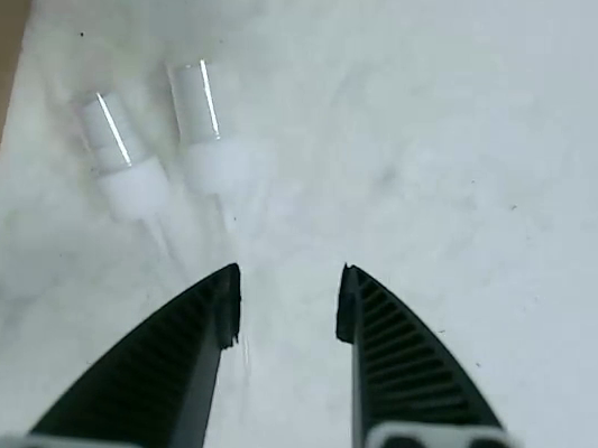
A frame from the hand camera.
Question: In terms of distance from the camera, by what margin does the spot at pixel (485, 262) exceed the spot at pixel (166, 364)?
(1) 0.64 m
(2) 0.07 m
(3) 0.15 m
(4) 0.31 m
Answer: (3) 0.15 m

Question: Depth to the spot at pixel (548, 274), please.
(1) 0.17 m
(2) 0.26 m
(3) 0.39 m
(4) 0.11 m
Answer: (2) 0.26 m

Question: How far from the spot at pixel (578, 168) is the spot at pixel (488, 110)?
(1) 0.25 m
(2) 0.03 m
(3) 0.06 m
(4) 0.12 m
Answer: (3) 0.06 m

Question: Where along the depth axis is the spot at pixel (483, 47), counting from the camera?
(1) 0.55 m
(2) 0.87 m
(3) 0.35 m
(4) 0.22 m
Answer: (4) 0.22 m

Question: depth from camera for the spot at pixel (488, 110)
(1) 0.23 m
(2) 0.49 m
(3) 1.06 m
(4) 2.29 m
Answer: (1) 0.23 m

